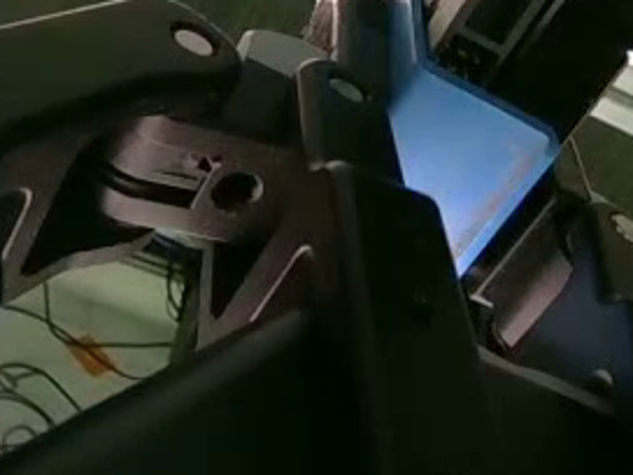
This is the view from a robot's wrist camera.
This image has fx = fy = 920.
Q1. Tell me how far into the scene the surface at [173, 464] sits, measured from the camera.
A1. 69 millimeters

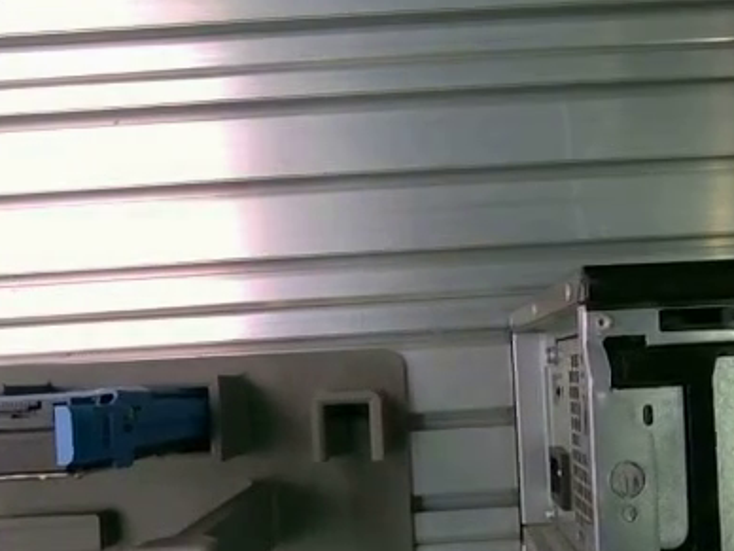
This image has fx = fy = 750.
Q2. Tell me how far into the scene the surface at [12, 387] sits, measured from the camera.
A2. 340 millimeters

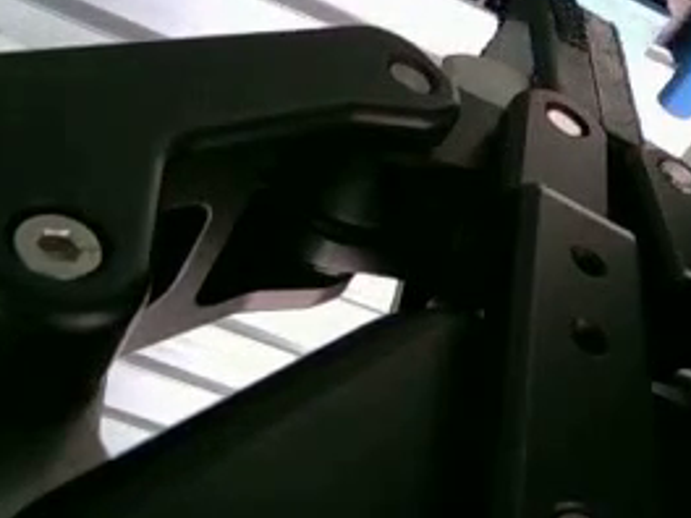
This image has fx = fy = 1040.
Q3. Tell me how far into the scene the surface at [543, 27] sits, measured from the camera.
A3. 146 millimeters

